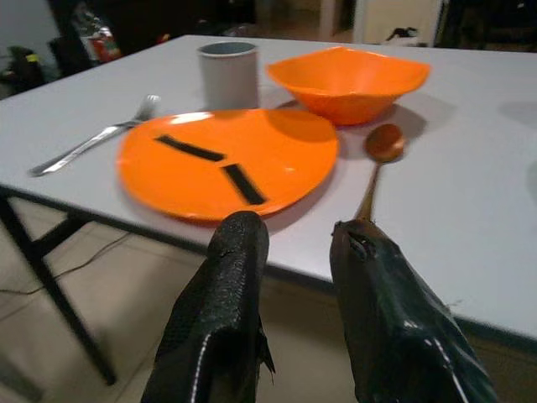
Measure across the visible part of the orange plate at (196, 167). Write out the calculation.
Real size ≈ 21.9 cm
Edge pixels: (118, 172), (337, 159)
Apparent size = √((337 - 118)² + (172 - 159)²) = 219 px
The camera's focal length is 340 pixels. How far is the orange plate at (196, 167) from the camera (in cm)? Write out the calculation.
Depth = focal length × real size / apparent size = 340 × 21.9 / 219 = 34.0 cm
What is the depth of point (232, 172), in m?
0.349
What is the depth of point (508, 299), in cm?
23.3
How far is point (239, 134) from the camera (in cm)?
41.1
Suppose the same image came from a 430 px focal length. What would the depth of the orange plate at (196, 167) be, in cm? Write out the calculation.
Depth = focal length × real size / apparent size = 430 × 21.9 / 219 = 43.0 cm
